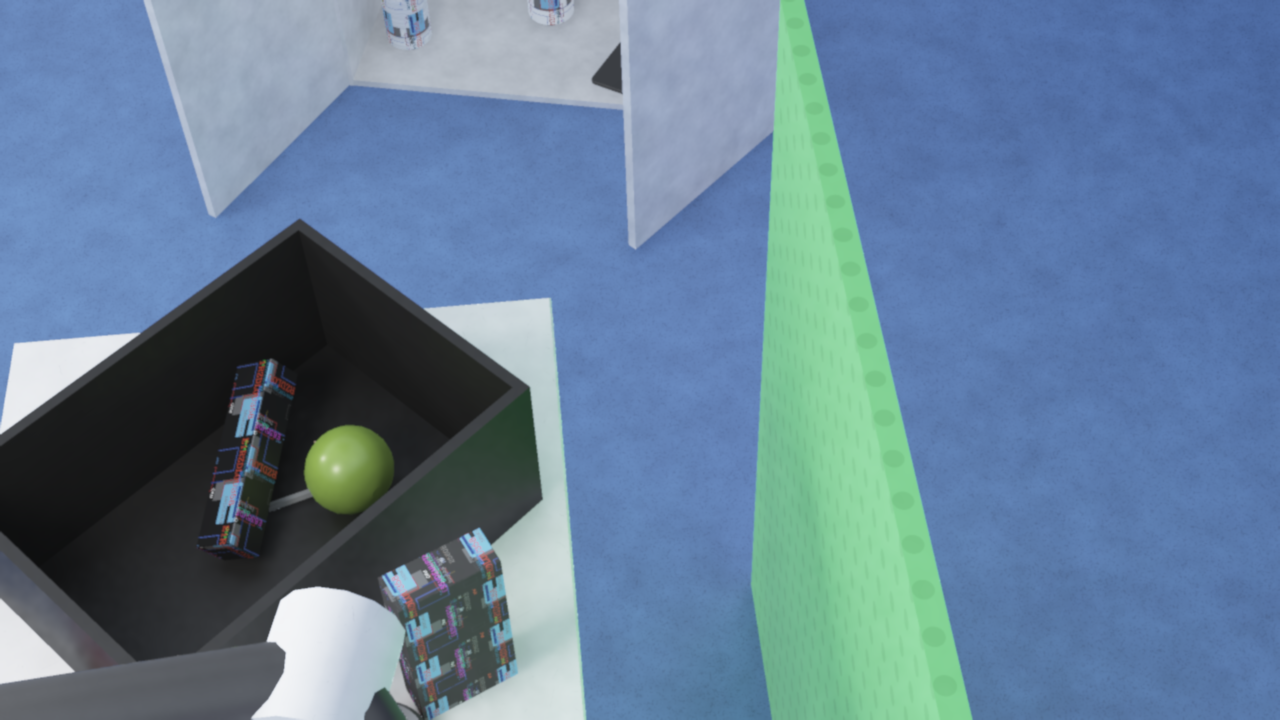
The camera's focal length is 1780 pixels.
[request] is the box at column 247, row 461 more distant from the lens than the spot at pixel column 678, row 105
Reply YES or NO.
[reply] NO
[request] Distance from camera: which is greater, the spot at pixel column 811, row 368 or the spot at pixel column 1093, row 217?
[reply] the spot at pixel column 1093, row 217
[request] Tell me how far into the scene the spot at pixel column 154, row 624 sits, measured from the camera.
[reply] 1.57 m
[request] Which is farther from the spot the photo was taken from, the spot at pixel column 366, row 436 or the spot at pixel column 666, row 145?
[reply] the spot at pixel column 666, row 145
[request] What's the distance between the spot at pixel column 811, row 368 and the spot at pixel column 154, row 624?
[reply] 0.62 m
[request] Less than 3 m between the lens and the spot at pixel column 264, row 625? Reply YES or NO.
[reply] YES
